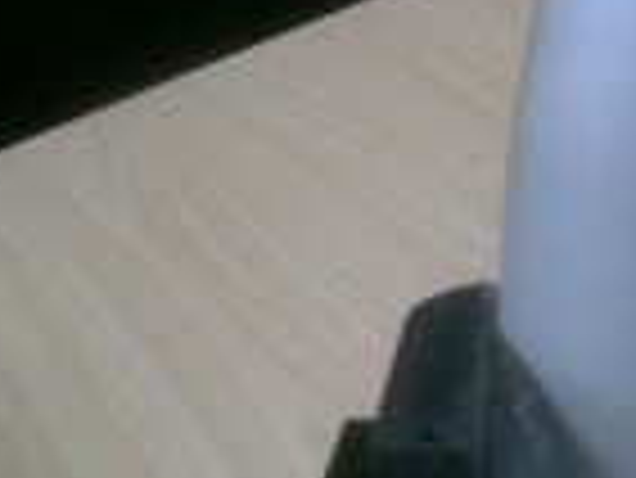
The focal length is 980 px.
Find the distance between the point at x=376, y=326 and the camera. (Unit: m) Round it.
0.41 m

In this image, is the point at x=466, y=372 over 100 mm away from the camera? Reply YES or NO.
NO

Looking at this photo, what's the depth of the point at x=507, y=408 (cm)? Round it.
9 cm

